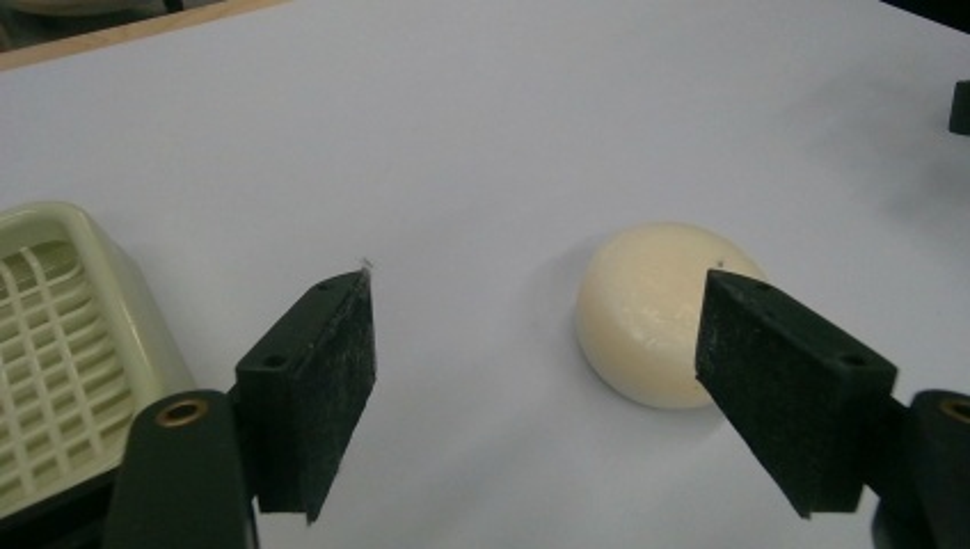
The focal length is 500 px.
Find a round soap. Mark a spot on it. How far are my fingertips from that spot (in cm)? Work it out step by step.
Where the fingertips would meet: pixel (527, 307), depth ~ 11.4 cm
Round soap: pixel (641, 291), depth ~ 16.7 cm
Forward = object depth - fingertip depth = 16.7 - 11.4 = 5.3 cm
Right of the fingertips ~ 4.3 cm
Down from the fingertips ~ -0.2 cm
Straight-line distance = sqrt(forward**2 + right**2 + down**2) = sqrt(5.3**2 + 4.3**2 + (-0.2)**2) = 6.8 cm
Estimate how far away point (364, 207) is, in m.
0.23
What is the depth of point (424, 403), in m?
0.18
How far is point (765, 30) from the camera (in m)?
0.36
